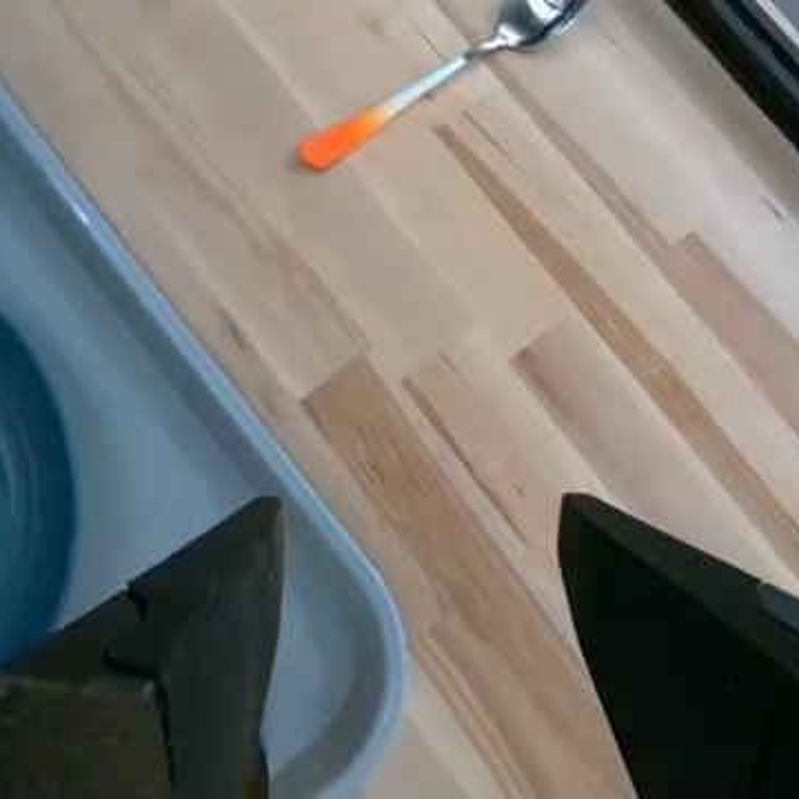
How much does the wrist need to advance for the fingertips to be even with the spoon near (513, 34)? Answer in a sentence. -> The fingertips would come level with the spoon near (513, 34) after a forward move of 31.0 centimetres.
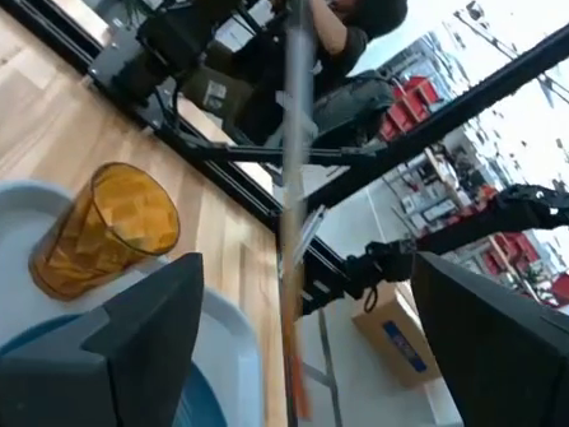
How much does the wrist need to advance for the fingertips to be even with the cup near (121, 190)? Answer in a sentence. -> The fingertips would come level with the cup near (121, 190) after a forward move of 25.5 centimetres.
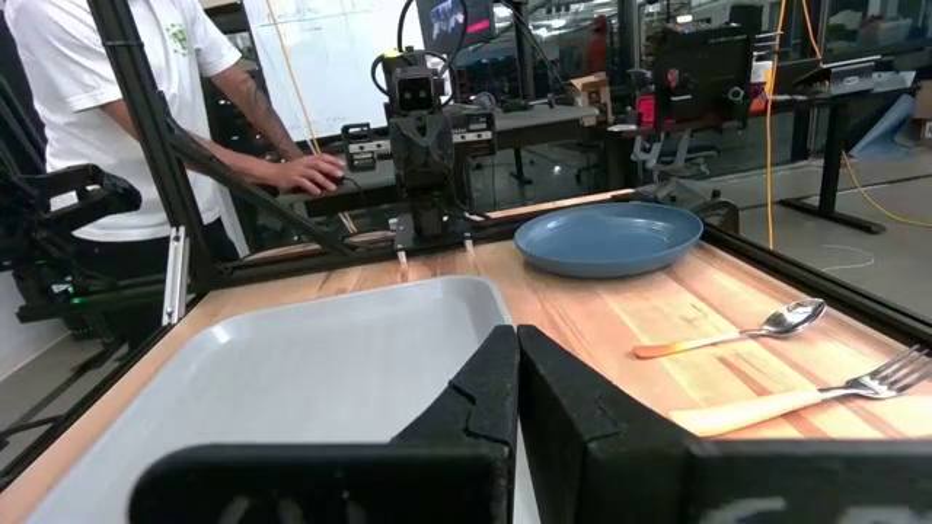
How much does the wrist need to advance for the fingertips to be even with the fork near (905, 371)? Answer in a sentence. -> The fingertips would come level with the fork near (905, 371) after a forward move of 20.7 centimetres.
